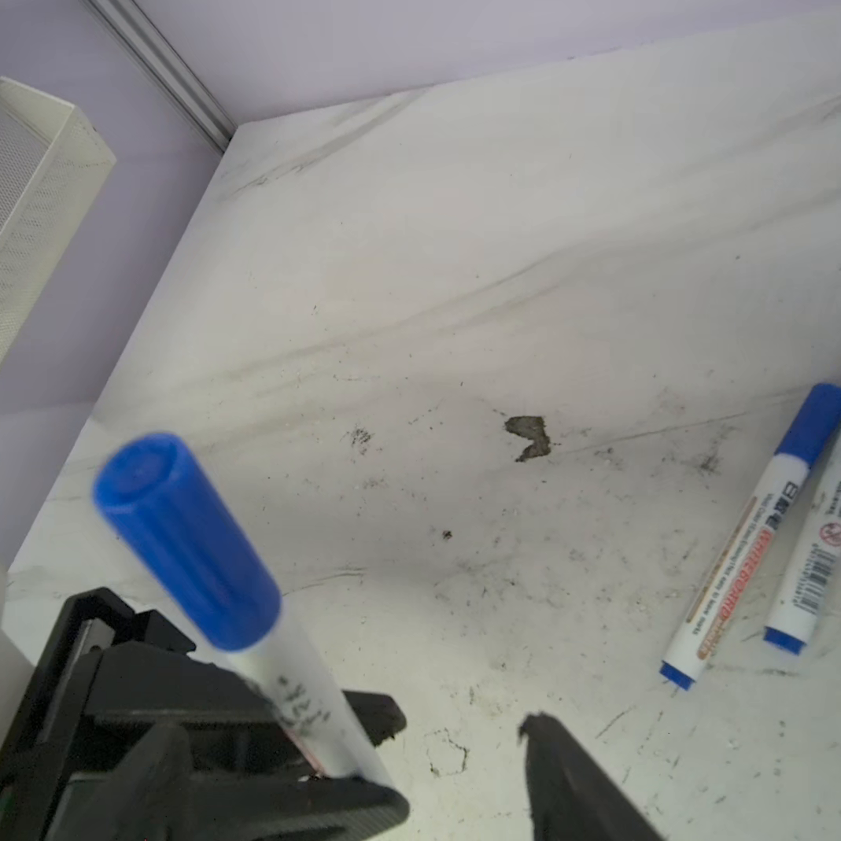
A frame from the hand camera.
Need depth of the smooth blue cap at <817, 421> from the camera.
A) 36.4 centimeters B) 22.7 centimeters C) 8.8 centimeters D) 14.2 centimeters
B
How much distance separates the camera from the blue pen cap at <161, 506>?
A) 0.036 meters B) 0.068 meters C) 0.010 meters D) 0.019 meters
B
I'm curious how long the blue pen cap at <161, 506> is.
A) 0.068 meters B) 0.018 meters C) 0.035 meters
C
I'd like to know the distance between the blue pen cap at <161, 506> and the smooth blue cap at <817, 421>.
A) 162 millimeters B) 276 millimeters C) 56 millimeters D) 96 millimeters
B
